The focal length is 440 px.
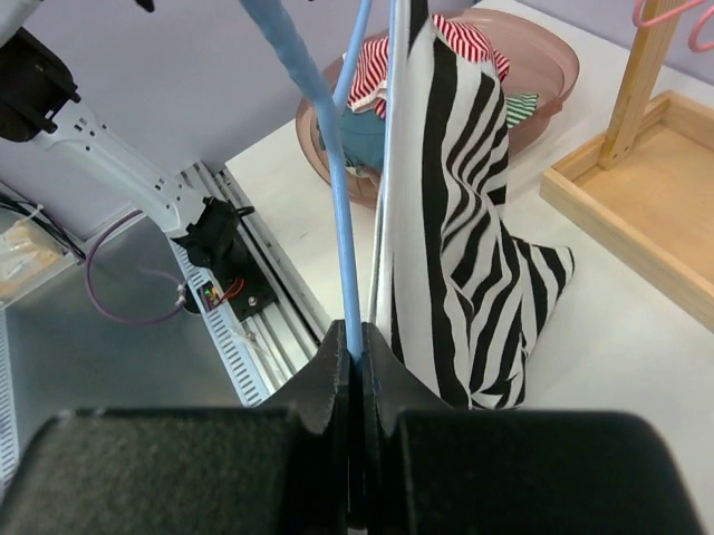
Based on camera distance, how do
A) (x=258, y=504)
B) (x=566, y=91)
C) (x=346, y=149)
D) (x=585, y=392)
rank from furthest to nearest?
(x=346, y=149) → (x=566, y=91) → (x=585, y=392) → (x=258, y=504)

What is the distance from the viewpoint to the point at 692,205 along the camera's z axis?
0.583 meters

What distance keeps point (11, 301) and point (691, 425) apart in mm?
1095

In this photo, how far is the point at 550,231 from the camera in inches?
24.47

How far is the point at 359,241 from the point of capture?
0.694m

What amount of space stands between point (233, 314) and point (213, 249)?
0.121 meters

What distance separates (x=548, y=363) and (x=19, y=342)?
871mm

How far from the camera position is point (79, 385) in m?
0.687

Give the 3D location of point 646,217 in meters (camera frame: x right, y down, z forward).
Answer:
(0.390, -0.074, 0.591)

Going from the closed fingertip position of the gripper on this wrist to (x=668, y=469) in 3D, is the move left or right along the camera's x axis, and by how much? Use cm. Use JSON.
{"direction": "right", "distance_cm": 2.4}

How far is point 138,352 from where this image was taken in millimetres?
690

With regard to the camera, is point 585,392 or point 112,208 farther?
point 112,208

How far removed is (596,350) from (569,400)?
0.237ft

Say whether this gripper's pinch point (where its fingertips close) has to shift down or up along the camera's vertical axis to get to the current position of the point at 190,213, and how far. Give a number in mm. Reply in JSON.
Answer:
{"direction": "up", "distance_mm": 98}

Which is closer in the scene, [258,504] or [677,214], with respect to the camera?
[258,504]

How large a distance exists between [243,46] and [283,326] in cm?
52.3

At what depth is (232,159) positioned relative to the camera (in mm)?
882

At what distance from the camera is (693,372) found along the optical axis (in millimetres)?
487

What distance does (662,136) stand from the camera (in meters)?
0.650

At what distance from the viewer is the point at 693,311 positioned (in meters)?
0.510

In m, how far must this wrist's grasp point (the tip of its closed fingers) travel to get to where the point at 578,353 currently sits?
0.469

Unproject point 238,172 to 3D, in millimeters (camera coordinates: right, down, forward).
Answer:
(-242, -197, 856)

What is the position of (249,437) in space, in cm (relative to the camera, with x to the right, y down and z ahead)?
(-0.8, 1.2, 3.2)

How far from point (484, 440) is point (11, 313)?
1.028m

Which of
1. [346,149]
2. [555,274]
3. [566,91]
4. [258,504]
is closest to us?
[258,504]

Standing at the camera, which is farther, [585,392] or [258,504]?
[585,392]

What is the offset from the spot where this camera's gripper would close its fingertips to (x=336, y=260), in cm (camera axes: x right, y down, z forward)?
(-3.8, -3.8, 54.0)
